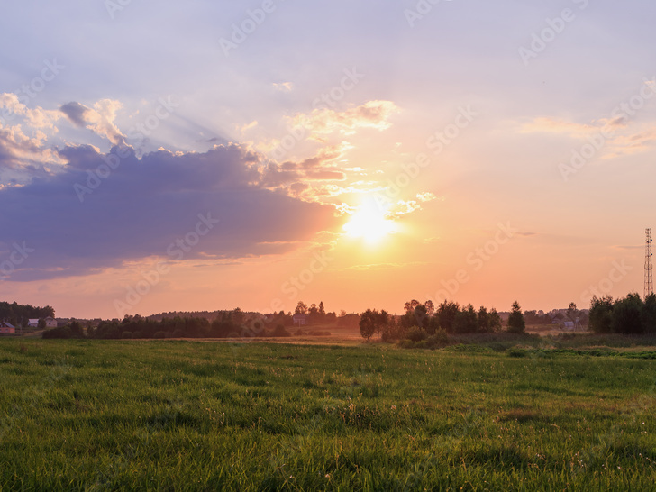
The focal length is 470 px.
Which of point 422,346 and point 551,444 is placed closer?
point 551,444

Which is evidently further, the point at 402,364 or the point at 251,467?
the point at 402,364

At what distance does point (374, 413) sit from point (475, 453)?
3.15 m

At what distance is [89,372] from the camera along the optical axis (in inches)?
588

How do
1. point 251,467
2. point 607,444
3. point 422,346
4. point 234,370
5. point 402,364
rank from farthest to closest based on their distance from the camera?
point 422,346 > point 402,364 > point 234,370 > point 607,444 > point 251,467

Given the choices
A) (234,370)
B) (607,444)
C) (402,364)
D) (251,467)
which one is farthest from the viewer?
(402,364)

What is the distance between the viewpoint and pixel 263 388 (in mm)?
12436

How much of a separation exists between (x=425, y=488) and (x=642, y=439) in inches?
177

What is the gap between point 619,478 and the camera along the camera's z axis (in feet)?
15.7

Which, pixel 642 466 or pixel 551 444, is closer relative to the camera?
pixel 642 466

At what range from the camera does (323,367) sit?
21.0 metres

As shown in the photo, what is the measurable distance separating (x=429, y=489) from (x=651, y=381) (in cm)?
1663

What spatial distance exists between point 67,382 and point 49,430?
240 inches

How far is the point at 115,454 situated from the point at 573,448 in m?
6.20

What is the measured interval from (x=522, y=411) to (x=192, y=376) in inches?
388

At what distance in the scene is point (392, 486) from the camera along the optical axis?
15.5 feet

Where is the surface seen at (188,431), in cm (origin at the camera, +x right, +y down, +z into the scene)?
(-212, 285, 733)

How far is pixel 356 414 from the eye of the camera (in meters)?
8.79

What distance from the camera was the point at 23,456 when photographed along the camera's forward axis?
595 cm

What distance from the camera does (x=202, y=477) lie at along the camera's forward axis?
5.03 meters

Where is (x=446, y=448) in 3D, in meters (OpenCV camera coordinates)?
(1.60, 2.72, 6.15)

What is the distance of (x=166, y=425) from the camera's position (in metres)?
7.76

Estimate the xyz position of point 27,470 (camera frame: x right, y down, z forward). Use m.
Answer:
(-3.29, 2.48, 5.41)
